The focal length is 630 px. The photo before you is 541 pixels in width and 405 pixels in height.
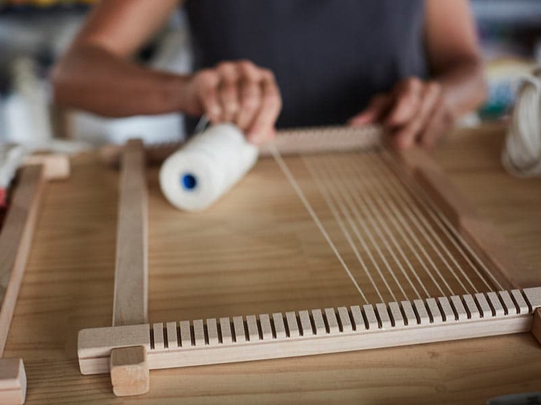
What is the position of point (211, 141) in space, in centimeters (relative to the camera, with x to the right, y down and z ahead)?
(-8, -8, 81)

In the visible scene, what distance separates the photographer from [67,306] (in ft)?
2.05

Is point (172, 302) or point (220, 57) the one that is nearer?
point (172, 302)

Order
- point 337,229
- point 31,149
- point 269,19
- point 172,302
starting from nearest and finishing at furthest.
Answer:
point 172,302 < point 337,229 < point 31,149 < point 269,19

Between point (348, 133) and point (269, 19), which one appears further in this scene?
point (269, 19)

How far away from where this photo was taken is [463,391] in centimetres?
52

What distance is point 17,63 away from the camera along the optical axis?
6.77 feet

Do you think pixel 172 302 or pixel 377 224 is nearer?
pixel 172 302

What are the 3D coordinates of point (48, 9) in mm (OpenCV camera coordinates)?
(-681, -594, 1928)

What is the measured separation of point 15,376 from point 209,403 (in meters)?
0.15

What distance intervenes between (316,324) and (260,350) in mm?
54

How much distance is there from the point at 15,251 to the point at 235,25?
73 centimetres

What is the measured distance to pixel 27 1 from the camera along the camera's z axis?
1.94 metres

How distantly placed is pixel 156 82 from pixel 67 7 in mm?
1101

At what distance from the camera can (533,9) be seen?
219cm

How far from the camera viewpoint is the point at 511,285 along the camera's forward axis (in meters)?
0.61

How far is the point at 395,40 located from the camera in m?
1.27

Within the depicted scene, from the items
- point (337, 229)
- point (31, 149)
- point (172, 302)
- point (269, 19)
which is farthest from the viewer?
point (269, 19)

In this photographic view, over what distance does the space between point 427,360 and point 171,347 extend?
0.22m

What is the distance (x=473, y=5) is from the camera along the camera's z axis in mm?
2155

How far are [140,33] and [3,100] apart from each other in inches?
37.0

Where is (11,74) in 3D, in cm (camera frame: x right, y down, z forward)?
(-85, -42, 207)

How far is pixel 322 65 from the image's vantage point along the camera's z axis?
125 centimetres
